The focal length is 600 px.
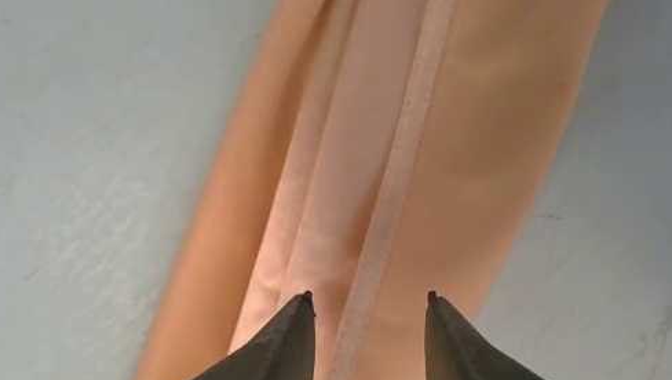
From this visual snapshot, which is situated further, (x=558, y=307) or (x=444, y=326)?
(x=558, y=307)

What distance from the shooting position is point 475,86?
177 mm

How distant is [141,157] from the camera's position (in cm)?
19.5

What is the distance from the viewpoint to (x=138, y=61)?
0.618 ft

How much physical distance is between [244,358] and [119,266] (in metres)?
0.117

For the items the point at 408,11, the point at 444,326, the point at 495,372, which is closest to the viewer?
the point at 495,372

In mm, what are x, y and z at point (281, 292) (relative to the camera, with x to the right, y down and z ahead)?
(-17, 34, 193)

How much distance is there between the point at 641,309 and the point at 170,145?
0.174m

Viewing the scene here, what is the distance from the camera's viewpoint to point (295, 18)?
0.180 m

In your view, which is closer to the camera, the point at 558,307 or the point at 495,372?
the point at 495,372

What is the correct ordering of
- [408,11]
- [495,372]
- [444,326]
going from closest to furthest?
[495,372], [444,326], [408,11]

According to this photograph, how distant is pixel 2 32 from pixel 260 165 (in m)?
0.085

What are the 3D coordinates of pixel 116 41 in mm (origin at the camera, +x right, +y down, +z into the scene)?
(-66, -44, 187)

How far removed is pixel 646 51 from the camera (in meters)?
0.187

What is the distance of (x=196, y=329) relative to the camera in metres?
0.202

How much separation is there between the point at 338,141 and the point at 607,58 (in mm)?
90

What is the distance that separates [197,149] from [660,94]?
0.151 meters

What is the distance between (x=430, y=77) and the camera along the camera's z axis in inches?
6.97

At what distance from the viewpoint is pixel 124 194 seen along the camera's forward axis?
0.197 metres

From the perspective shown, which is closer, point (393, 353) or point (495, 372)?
point (495, 372)

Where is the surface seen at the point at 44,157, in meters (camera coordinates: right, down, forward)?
(-0.092, -0.010, 0.195)

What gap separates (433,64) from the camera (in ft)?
0.579

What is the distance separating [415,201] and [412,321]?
0.039 metres
